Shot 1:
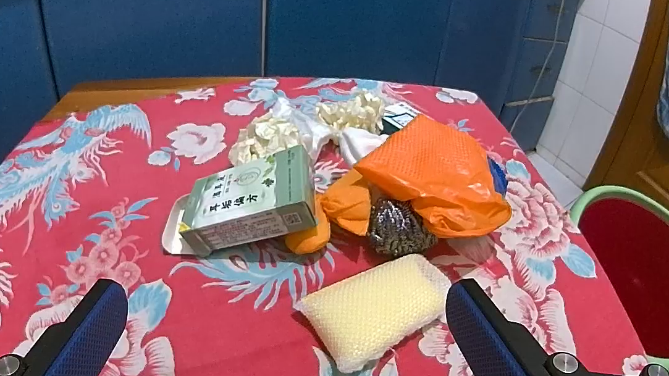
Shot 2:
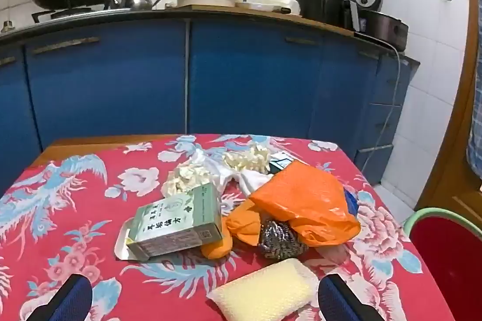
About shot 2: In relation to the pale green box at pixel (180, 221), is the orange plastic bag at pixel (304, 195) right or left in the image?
right
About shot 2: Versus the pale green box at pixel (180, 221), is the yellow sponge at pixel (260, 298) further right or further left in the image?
right
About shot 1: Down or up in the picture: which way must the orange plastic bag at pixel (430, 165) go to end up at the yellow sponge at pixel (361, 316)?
down
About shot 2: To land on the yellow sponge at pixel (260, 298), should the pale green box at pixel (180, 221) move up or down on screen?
down
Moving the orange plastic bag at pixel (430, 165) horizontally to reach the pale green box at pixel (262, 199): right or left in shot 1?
left
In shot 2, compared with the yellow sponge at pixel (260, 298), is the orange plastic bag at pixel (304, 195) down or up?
up
